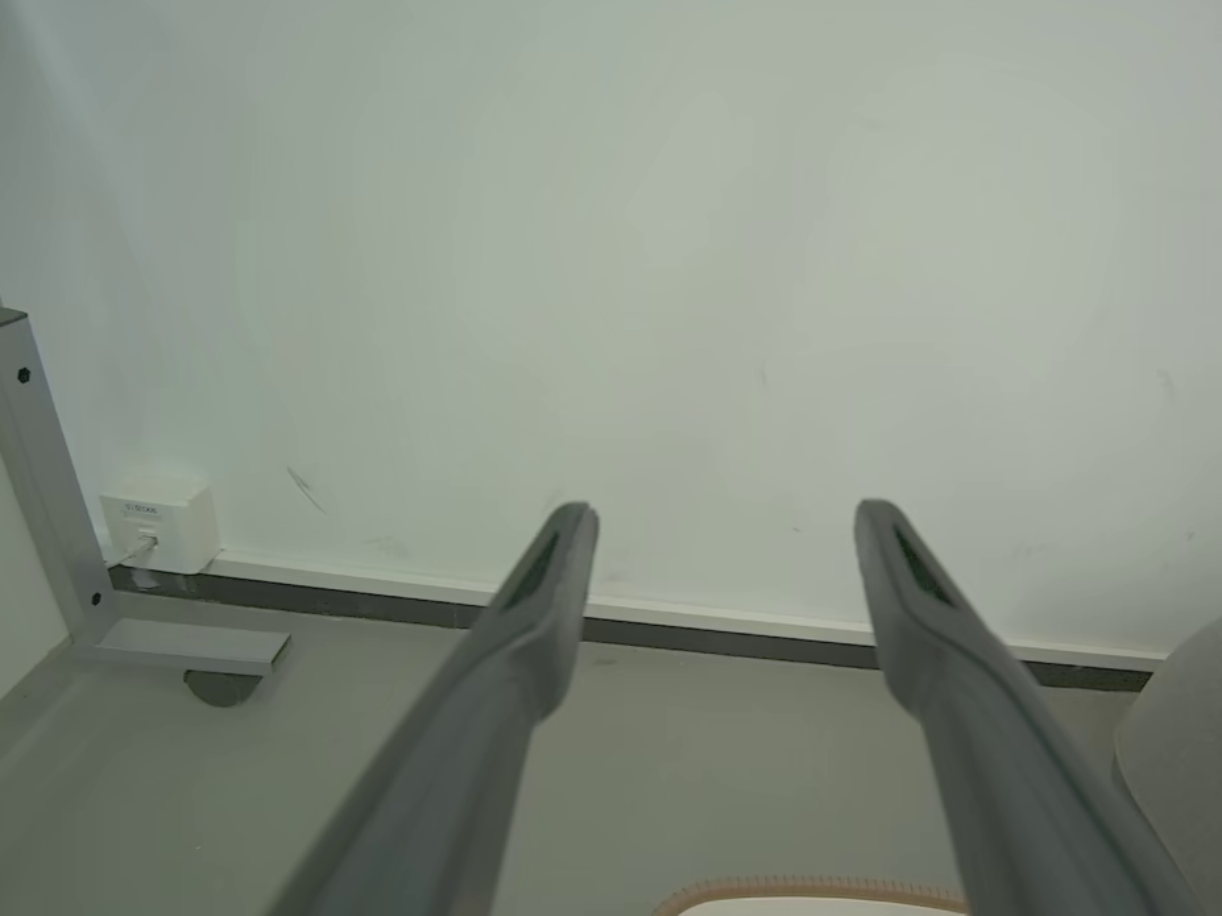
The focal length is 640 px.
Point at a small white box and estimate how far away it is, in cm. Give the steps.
Pixel: (156, 509)
Edges: (159, 479), (159, 570)
Apparent size = 570 - 479 = 91 px
Real size: about 9.8 cm
Distance from the camera = focal length * real size / apparent size = 640 * 9.8 / 91 = 68.9 cm
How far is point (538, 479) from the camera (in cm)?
69.4
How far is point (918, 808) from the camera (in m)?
0.673
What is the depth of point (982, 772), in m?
0.065
